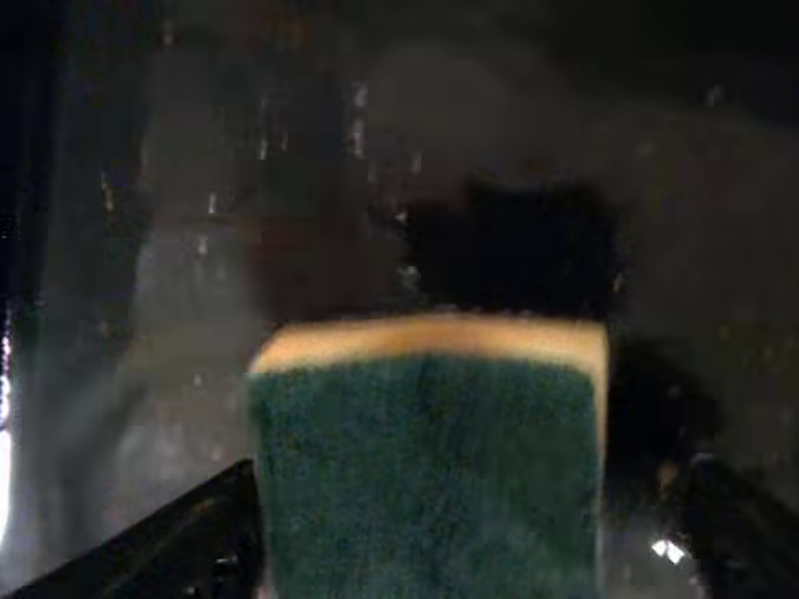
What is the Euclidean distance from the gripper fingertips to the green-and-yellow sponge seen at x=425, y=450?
2.2 cm
